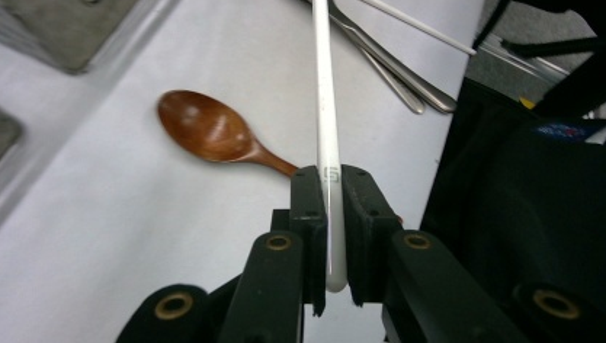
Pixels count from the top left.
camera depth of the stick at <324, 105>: 14.9 cm.
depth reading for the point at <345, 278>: 8.6 cm.
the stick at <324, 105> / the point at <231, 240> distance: 10.9 cm.
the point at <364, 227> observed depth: 7.6 cm.
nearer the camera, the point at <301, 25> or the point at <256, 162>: The point at <256, 162>.
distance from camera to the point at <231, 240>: 20.4 cm.
